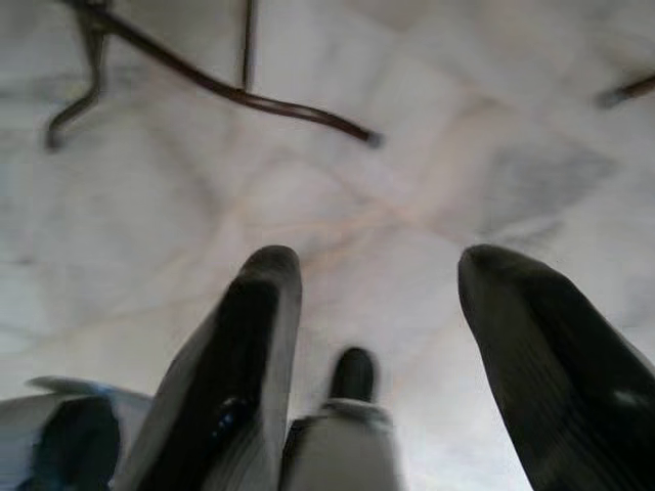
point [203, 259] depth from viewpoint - 743 mm
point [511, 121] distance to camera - 760 mm
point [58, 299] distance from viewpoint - 783 mm
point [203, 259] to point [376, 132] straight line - 387 mm
